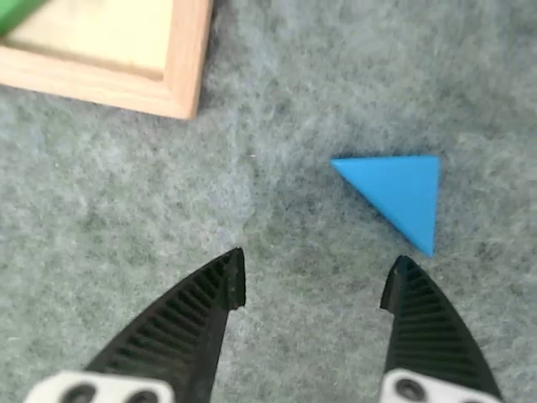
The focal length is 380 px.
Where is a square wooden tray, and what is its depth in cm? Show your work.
Position in the image: (164, 90)
Edge pixels: (13, 31), (203, 60)
Size in pixels = √((203 - 13)² + (60 - 31)²) = 192 px
Real size ≈ 5.7 cm
Depth = focal length · real size / size in pixels = 380 · 5.7 / 192 = 11.3 cm
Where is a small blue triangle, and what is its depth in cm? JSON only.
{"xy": [399, 185], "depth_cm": 12.3}
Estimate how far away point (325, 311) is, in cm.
14.3
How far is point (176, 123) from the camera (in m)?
0.12
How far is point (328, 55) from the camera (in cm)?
11.9
